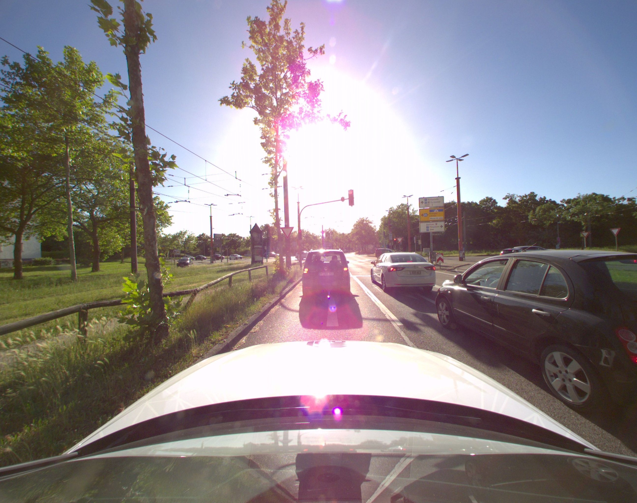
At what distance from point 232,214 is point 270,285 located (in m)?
15.4

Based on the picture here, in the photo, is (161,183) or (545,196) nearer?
(161,183)

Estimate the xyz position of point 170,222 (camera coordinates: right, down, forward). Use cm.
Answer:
(-1922, -345, 3000)

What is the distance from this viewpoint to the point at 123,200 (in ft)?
79.9

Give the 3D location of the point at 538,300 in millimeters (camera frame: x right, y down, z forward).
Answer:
(2426, 554, 2678)

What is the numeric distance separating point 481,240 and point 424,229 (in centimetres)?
5272

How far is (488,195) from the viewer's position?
67340mm

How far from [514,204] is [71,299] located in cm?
7966

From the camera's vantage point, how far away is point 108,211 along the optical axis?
24.8 m

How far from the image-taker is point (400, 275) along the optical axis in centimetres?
827

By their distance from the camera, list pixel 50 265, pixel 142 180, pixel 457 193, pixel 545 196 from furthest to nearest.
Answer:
pixel 545 196, pixel 50 265, pixel 457 193, pixel 142 180

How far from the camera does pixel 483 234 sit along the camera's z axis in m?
63.4

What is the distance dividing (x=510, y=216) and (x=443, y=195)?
54133 millimetres

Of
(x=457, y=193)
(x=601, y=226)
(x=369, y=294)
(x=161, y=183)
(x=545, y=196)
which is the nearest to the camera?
(x=161, y=183)

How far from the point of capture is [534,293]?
2711 millimetres

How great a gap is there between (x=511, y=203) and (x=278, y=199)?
236 feet

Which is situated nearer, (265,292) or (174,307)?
(174,307)

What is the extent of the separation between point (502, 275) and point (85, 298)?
11.3 meters

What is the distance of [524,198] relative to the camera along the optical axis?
61.4 m

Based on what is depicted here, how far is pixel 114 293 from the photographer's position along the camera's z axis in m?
8.83

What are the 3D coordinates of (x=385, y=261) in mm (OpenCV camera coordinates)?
(2392, 424, 9090)

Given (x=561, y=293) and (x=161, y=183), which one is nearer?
(x=561, y=293)

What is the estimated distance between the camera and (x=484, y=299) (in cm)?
353
